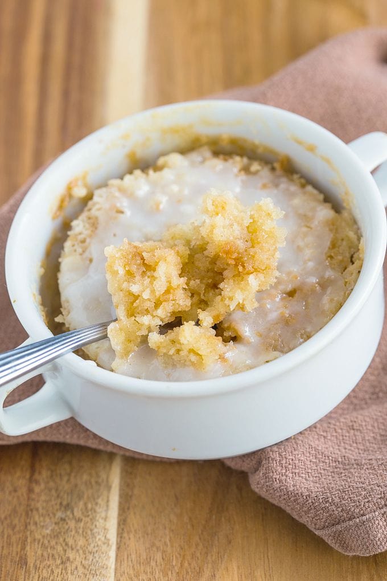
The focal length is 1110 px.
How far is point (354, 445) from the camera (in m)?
0.319
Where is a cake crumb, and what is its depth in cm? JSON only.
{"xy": [192, 279], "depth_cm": 30.8}
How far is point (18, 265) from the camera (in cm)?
31.7
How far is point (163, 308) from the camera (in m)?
0.296
